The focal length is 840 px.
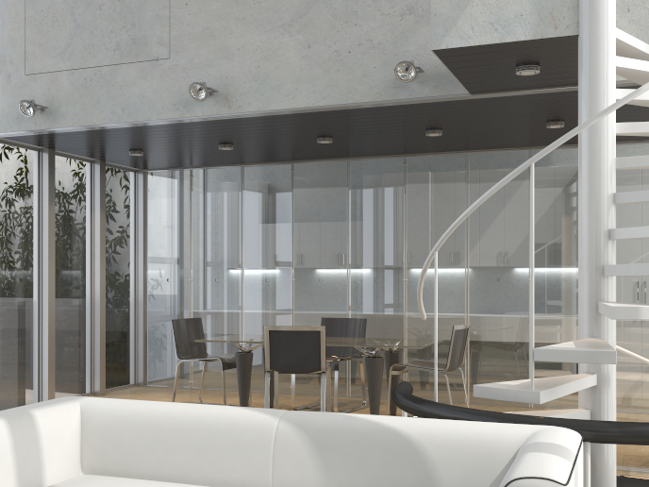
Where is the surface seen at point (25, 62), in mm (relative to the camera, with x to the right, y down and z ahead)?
(-2759, -1668, 7705)

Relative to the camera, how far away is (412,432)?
11.5 feet

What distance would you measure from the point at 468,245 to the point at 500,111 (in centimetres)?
234

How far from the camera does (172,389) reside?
394 inches

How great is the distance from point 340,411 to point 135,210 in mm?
3865

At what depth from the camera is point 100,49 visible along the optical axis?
24.4 feet

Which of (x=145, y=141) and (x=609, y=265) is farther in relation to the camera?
(x=145, y=141)

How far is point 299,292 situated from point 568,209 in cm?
307

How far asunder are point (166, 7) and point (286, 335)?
3005 mm

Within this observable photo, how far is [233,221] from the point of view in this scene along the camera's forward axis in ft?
32.8

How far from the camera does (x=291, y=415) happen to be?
3763mm

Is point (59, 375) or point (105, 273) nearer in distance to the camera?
point (59, 375)

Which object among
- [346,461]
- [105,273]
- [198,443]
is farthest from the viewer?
[105,273]

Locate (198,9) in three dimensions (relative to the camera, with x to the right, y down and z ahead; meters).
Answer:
(-1.06, -1.96, 7.10)

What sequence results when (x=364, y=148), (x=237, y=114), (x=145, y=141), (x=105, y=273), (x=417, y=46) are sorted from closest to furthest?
1. (x=417, y=46)
2. (x=237, y=114)
3. (x=145, y=141)
4. (x=364, y=148)
5. (x=105, y=273)

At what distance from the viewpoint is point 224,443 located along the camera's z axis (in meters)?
3.77

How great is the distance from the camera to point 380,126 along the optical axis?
7.58 m

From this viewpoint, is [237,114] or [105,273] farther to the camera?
[105,273]

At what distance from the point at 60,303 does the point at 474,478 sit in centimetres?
663

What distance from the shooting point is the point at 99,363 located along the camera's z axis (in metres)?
9.45

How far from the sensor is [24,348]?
332 inches

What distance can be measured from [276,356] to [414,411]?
10.3ft

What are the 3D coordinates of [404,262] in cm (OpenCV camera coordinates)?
(87, 21, 921)
